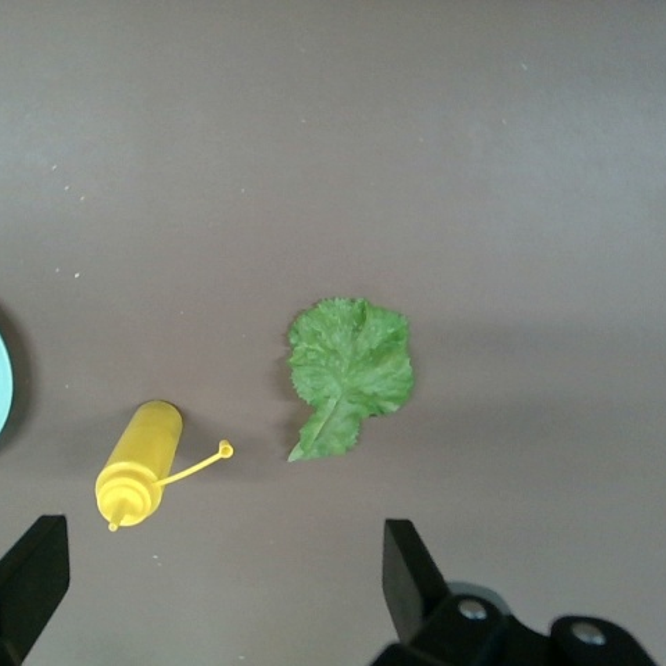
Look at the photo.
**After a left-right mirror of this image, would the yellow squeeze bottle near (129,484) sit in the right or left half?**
Right.

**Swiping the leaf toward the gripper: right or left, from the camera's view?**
Left.

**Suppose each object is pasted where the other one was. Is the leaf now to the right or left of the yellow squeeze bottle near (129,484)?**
Left.

